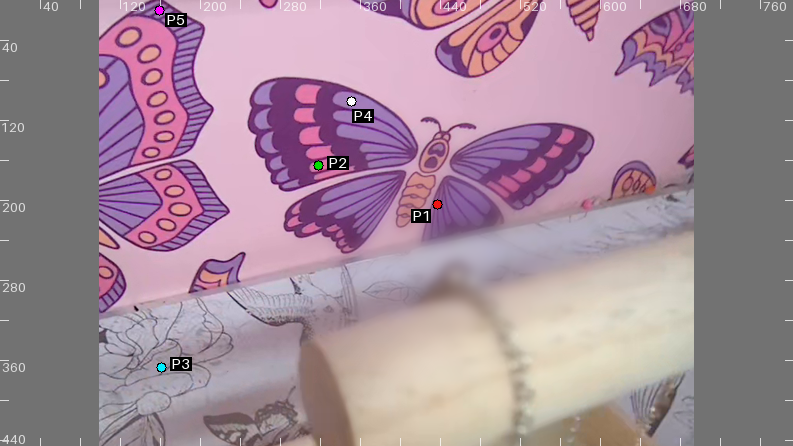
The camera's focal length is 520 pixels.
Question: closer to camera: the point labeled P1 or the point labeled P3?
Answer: the point labeled P3

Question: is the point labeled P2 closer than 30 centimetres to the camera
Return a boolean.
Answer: false

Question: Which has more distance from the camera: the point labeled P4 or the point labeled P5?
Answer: the point labeled P4

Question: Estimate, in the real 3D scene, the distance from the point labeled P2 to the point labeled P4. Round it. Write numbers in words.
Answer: six centimetres

